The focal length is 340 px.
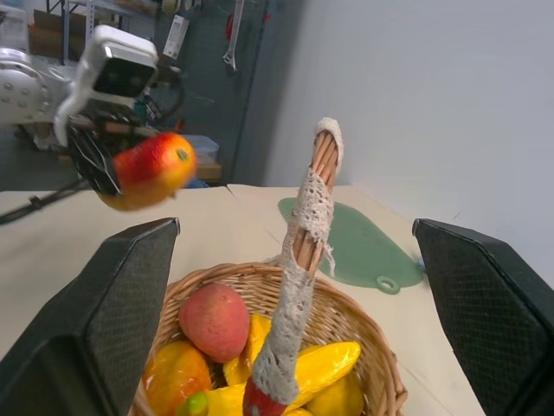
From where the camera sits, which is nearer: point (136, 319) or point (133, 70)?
point (136, 319)

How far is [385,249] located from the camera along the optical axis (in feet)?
2.14

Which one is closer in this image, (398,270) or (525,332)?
(525,332)

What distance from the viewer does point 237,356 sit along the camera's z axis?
0.29 meters

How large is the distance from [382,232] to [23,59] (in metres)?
0.65

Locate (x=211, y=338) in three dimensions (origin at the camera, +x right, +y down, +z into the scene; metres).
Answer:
(-0.050, 0.105, 0.272)

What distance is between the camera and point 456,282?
7.8 cm

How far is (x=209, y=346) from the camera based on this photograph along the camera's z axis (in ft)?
0.90

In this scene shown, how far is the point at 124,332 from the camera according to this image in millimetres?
65

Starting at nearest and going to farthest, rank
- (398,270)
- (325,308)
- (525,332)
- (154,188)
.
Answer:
(525,332), (154,188), (325,308), (398,270)

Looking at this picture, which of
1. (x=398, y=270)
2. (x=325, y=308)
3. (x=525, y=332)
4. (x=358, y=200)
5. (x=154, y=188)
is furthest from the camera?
(x=358, y=200)

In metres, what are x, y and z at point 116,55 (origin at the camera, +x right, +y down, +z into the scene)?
(-0.107, -0.103, 0.231)

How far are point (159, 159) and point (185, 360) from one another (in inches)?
6.08

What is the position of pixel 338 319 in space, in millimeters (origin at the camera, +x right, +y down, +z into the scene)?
(60, 104, 316)

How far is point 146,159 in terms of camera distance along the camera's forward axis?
0.21 m

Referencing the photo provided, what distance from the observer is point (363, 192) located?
93.3 cm

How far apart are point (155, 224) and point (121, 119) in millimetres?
219

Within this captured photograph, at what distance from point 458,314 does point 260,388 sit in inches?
3.77

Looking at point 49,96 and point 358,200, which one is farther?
point 358,200

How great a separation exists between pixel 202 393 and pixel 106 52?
0.23 metres

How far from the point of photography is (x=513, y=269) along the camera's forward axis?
0.215 feet

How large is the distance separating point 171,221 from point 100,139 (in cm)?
19.3

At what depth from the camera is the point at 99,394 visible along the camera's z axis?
5.8 cm
